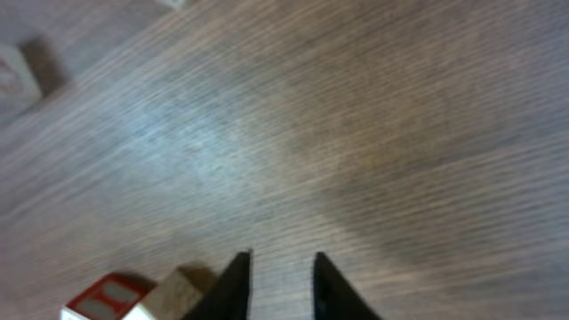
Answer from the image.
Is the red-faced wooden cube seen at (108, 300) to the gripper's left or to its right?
left
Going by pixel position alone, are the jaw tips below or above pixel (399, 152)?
below
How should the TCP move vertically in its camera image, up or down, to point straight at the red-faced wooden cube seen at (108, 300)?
down
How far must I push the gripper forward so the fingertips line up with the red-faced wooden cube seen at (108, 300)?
roughly 3.8 centimeters
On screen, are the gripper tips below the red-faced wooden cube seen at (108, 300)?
no
